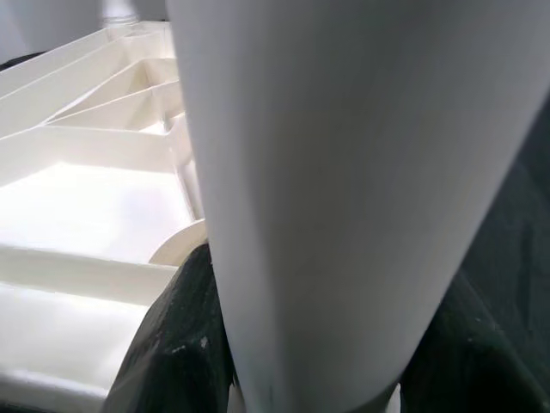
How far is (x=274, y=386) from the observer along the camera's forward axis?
6.1 centimetres

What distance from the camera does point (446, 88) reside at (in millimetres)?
42

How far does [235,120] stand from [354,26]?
0.019m

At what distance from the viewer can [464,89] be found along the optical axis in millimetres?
42

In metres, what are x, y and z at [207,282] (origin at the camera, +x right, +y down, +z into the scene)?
(-0.013, 0.015, 0.066)

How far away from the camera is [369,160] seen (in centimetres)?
4.7

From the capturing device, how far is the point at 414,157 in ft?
0.151

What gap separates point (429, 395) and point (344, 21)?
6.1 centimetres

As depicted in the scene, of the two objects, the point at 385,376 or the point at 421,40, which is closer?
the point at 421,40

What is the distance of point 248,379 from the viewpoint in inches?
2.52

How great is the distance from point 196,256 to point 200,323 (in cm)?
1.6

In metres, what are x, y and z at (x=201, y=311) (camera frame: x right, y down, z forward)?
(-0.013, 0.019, 0.060)

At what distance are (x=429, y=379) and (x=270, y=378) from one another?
2.8 cm

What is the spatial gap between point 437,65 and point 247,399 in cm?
6.6

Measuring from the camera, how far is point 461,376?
0.185 ft

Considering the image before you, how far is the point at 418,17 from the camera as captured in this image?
38mm

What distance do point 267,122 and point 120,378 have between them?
49 millimetres

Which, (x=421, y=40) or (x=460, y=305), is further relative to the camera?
(x=460, y=305)

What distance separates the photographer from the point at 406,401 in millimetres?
65

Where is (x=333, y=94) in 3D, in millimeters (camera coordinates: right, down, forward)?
(7, -13, 43)
